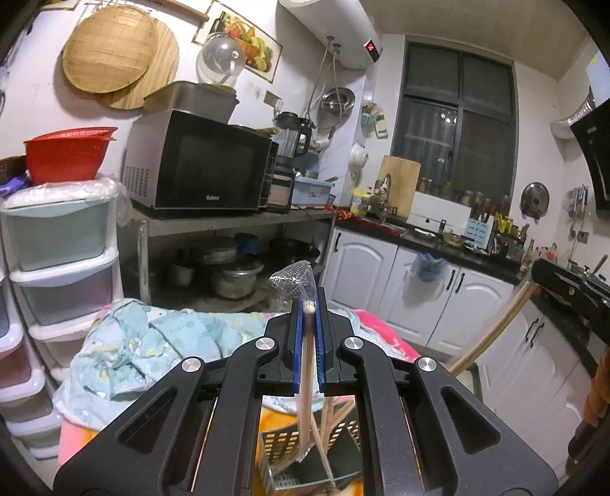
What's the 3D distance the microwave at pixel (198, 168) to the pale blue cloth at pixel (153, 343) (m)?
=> 0.45m
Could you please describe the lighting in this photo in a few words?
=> Bright and fairly even indoors
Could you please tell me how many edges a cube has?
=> A cube has twelve edges.
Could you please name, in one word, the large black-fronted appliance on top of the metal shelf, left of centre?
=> Microwave
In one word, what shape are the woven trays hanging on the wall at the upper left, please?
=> Round
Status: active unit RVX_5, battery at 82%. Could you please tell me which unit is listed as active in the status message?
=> The active unit is RVX_5.
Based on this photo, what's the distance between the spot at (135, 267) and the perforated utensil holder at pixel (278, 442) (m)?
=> 0.81m
